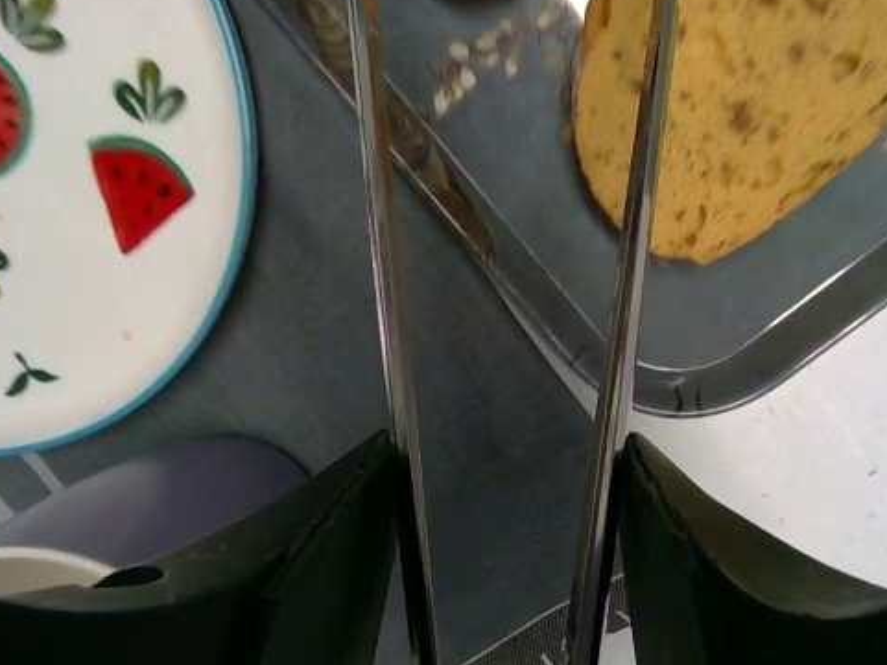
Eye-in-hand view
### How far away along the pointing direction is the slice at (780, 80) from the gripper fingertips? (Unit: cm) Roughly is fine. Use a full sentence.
Counting only the direction the gripper points, the slice at (780, 80) is ahead of the jaw tips by 10 centimetres.

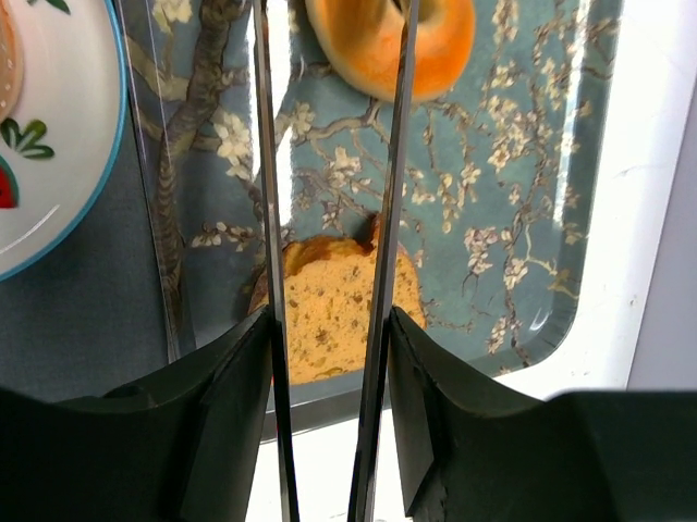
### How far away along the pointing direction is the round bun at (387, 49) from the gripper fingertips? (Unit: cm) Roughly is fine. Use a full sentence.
Counting only the direction the gripper points, the round bun at (387, 49) is ahead of the jaw tips by 13 centimetres.

